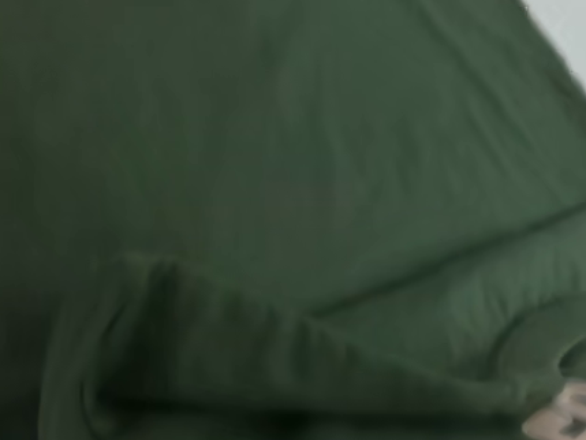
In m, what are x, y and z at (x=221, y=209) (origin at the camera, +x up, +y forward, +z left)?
(0.005, 0.365, 0.031)

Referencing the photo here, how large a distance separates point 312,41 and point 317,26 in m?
0.015

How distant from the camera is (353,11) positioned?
0.506m

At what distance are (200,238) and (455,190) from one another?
179 mm

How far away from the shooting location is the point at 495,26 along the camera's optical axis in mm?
598

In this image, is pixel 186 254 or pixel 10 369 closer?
pixel 10 369

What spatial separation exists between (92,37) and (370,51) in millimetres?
183

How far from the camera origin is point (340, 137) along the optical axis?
438 millimetres

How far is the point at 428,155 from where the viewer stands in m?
0.474

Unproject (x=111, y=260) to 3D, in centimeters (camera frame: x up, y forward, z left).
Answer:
(-1.5, 31.3, 6.9)

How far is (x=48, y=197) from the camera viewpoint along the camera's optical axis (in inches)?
12.47

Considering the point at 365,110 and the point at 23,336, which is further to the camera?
the point at 365,110

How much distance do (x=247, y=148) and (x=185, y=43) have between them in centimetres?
6.2

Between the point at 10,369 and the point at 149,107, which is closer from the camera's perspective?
the point at 10,369

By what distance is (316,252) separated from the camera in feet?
1.266

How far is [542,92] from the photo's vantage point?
588 millimetres

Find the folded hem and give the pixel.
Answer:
(279, 384)

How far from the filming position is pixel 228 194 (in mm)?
372
